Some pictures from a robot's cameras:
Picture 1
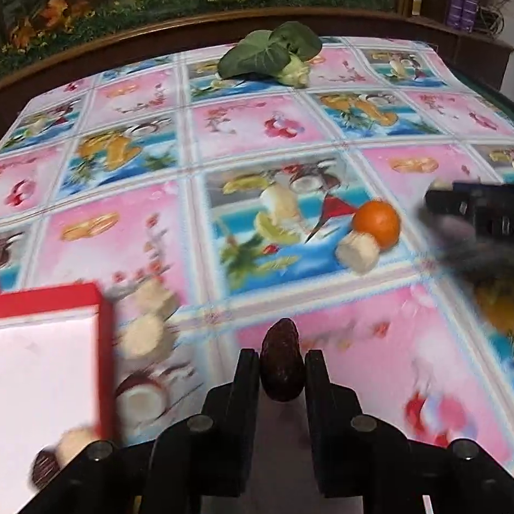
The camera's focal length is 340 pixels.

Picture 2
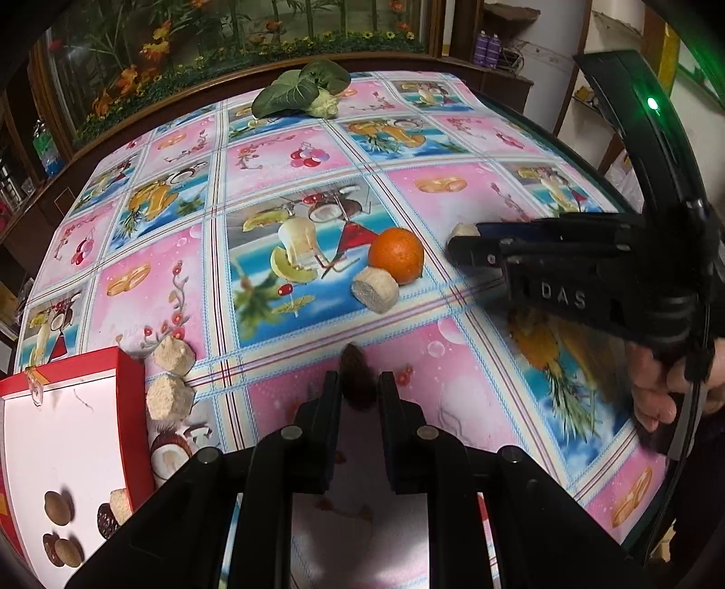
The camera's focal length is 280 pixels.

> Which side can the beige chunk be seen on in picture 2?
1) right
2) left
2
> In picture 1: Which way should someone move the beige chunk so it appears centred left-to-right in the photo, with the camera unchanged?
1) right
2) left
2
